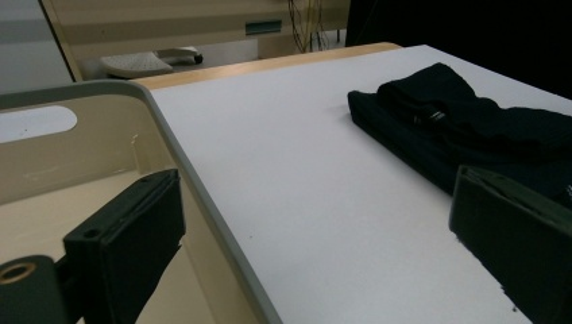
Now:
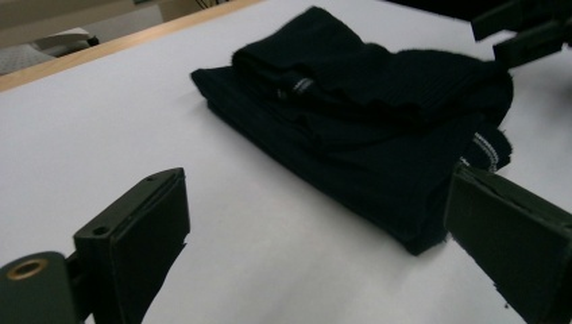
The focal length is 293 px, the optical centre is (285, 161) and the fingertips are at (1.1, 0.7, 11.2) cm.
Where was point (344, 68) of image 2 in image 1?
[469, 110]
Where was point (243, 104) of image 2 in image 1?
[389, 120]
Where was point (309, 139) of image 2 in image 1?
[446, 151]
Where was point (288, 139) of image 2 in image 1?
[426, 149]
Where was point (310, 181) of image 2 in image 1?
[441, 181]
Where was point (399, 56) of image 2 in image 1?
[511, 111]
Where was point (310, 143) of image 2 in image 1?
[447, 154]
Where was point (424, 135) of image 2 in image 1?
[538, 165]
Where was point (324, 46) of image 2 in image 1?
[449, 93]
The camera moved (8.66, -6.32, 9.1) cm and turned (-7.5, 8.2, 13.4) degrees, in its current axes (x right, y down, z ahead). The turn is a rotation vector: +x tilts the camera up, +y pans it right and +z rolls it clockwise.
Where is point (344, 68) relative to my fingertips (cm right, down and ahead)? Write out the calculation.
In image 1: (469, 110)
Lens distortion: small
Corrected for the turn = (469, 110) rotated by (7.5, -8.2, -13.4) degrees = (401, 39)
Disparity in x = 401 − 344 = 57 px
Pixels from centre = 401 − 285 = 116 px
Depth = (focal length × move right − pixels from centre × move ahead) ÷ disparity = (293 × 8.66 − 116 × 9.1) ÷ 57 = (2537.38 − 1055.6) ÷ 57 = 1481.78 ÷ 57 = 26.0 cm
Right of the camera = (x − centre x) × depth ÷ focal length = (344 − 285) × 26.0 ÷ 293 = 5.2 cm
Down from the camera = (y − centre y) × depth ÷ focal length = (68 − 161) × 26.0 ÷ 293 = -8.3 cm
Offset = (right, down, depth) − fingertips = (5.2, -8.3, 26.0) − (1.1, 0.7, 11.2) = (4.1, -9.0, 14.8) cm
Between the fingers? no
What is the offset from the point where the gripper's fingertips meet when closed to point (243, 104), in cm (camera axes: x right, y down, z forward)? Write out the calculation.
In image 1: (389, 120)
Lens distortion: small
Corrected for the turn = (389, 120) rotated by (7.5, -8.2, -13.4) degrees = (330, 64)
Disparity in x = 330 − 243 = 87 px
Pixels from centre = 330 − 285 = 45 px
Depth = (focal length × move right − pixels from centre × move ahead) ÷ disparity = (293 × 8.66 − 45 × 9.1) ÷ 87 = (2537.38 − 409.5) ÷ 87 = 2127.88 ÷ 87 = 24.5 cm
Right of the camera = (x − centre x) × depth ÷ focal length = (243 − 285) × 24.5 ÷ 293 = -3.5 cm
Down from the camera = (y − centre y) × depth ÷ focal length = (104 − 161) × 24.5 ÷ 293 = -4.8 cm
Offset = (right, down, depth) − fingertips = (-3.5, -4.8, 24.5) − (1.1, 0.7, 11.2) = (-4.6, -5.5, 13.3) cm
Between the fingers? no
